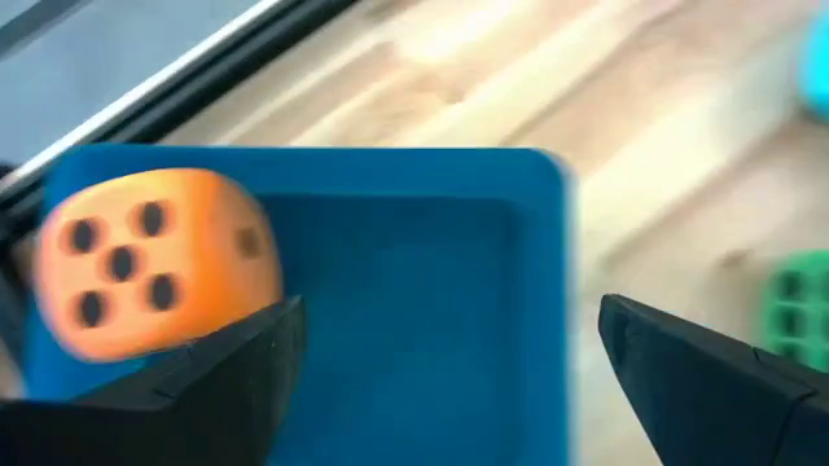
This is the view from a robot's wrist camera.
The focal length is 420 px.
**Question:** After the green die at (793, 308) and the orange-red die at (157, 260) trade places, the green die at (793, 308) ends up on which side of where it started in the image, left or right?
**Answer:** Left.

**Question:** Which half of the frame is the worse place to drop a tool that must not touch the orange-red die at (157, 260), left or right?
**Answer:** Left.

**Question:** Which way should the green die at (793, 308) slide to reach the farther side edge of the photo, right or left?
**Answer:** Left.

